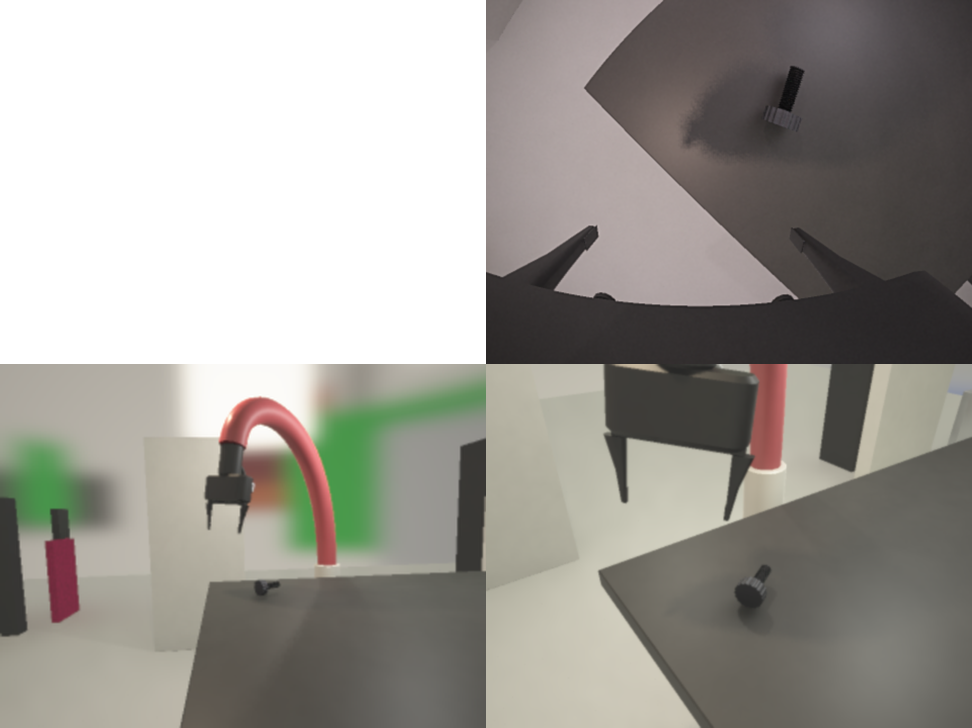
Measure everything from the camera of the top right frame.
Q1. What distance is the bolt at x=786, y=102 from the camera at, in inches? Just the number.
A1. 8.5

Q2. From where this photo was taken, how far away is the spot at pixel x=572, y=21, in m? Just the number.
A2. 0.751

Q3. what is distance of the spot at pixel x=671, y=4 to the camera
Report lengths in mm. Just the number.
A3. 200

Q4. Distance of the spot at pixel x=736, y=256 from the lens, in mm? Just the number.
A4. 1158

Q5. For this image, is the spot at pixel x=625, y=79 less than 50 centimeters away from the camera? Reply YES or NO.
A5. YES

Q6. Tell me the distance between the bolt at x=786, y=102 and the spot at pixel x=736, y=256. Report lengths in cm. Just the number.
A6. 104.5

